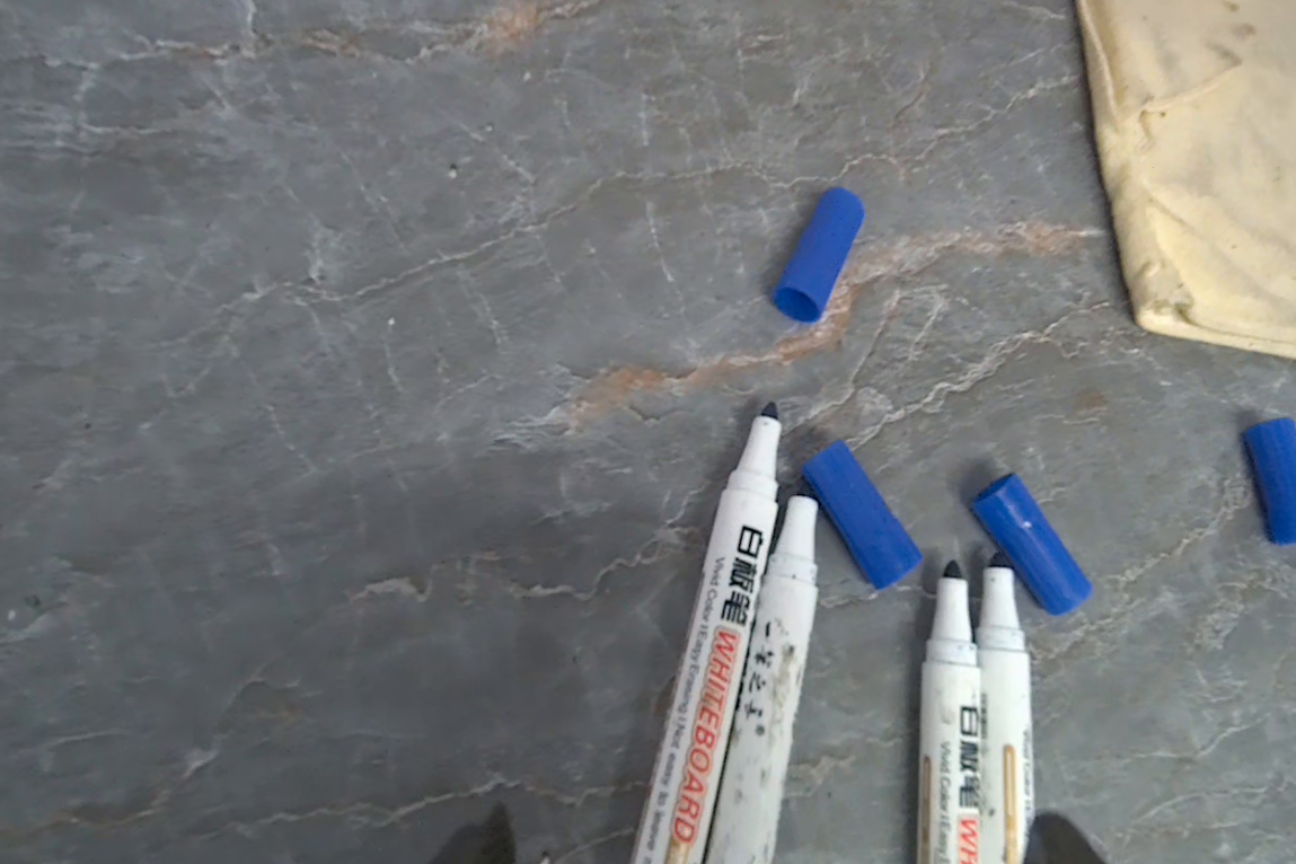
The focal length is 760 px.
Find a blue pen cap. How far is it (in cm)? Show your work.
Location: (1008, 510)
Endpoints: (990, 485), (1075, 608)
Size in the image = sqrt((1075 - 990)^2 + (608 - 485)^2) = 150 px
Real size ≈ 3.6 cm
Depth = focal length * real size / size in the image = 760 * 3.6 / 150 = 18.2 cm
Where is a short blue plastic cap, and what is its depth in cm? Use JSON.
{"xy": [1271, 439], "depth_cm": 22.8}
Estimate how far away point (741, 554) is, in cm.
17.0
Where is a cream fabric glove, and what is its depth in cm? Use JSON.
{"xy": [1242, 133], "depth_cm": 26.8}
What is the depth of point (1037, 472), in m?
0.213
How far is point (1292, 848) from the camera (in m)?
0.203
